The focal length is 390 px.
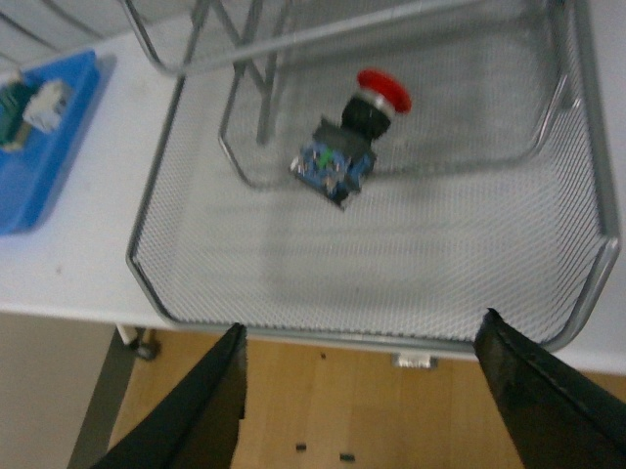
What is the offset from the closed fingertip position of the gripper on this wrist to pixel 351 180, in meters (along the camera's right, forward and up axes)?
(0.015, 0.132, 0.058)

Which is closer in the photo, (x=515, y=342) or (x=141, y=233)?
(x=515, y=342)

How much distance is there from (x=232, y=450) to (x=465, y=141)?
30.9 centimetres

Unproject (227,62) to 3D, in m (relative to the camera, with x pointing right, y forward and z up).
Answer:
(-0.056, 0.253, 0.116)

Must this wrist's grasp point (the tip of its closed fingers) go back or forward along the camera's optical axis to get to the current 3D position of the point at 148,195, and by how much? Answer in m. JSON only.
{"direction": "forward", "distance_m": 0.167}

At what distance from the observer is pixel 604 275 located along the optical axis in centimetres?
14.9

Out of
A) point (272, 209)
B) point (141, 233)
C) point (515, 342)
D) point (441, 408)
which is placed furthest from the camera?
point (441, 408)

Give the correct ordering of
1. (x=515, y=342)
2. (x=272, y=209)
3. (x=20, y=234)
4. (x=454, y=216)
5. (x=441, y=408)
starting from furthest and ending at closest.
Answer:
(x=441, y=408)
(x=20, y=234)
(x=272, y=209)
(x=454, y=216)
(x=515, y=342)

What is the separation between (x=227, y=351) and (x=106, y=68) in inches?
27.47

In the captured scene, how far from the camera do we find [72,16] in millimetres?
620

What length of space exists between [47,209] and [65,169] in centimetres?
6.5

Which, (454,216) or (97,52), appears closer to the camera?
(454,216)

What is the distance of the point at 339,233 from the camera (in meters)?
0.345

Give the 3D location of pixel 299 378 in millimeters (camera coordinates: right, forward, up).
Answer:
(-38, 1069, -384)

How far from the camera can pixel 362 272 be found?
0.323m

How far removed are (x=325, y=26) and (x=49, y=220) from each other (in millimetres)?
496

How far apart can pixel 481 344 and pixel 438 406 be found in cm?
93.5

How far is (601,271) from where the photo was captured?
14.9 centimetres

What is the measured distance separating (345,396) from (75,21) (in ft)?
3.189

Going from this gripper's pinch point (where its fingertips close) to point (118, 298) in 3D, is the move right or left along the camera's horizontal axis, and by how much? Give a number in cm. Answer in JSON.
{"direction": "left", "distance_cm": 22.1}

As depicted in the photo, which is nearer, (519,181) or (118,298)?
(519,181)

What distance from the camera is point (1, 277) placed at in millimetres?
531

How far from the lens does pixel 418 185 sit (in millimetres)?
331

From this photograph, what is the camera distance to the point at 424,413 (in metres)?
0.923

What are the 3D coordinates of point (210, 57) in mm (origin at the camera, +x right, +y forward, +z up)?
(-68, 256, 120)

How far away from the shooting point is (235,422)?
3.50 inches

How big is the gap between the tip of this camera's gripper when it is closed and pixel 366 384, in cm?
97.1
